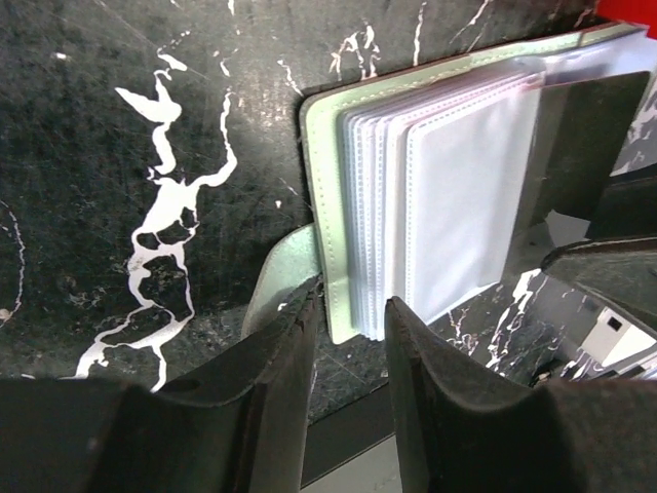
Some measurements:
Distance of the surface at (x=423, y=306) from the lens? Give it in centimetres.
16.6 centimeters.

Depth reading at the surface at (x=311, y=465)? Give it in centimetres.
20.2 centimeters.

Less than 22 centimeters between the lens and the surface at (x=202, y=224)?
Yes.

what depth is the surface at (x=300, y=219) at
Give it in centimetres.
14.2 centimeters.

Depth estimate for the surface at (x=499, y=238), please. Give it in centimetres.
16.9 centimeters.

camera to the surface at (x=653, y=242) distance pls
Give it in centimetres.
15.1 centimeters.

Estimate how far from the lens the surface at (x=613, y=282) is. Give it in centimetres.
16.5 centimeters.

